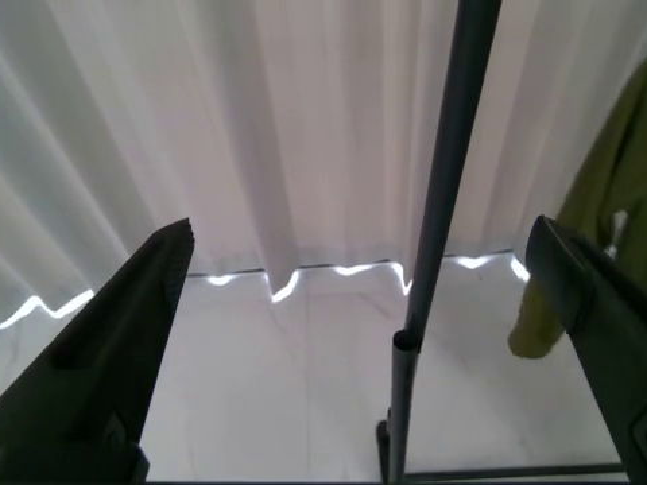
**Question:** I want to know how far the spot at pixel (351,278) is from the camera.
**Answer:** 144cm

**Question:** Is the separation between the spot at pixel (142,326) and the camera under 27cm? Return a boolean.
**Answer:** True

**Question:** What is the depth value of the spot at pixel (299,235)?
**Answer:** 136cm

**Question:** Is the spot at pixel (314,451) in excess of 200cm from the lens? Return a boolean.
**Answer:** False

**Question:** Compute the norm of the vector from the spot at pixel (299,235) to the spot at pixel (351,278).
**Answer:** 23cm

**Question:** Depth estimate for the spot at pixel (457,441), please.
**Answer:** 106cm

